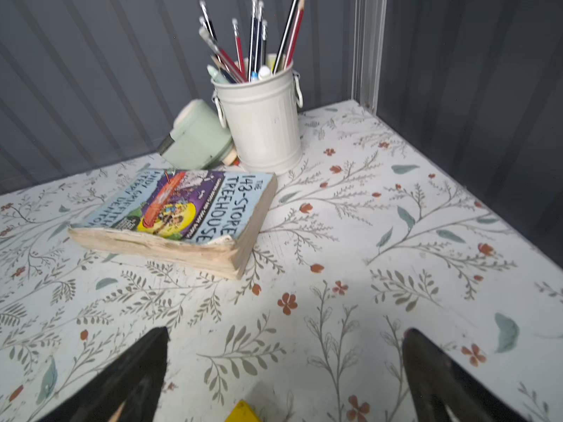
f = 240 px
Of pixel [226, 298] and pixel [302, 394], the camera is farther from pixel [226, 298].
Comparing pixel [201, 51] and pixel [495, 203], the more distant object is pixel [201, 51].
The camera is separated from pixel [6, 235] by 33 centimetres.
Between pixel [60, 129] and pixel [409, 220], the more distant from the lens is pixel [60, 129].
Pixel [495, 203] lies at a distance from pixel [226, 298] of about 30 centimetres.
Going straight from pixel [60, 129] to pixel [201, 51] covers 27 centimetres.
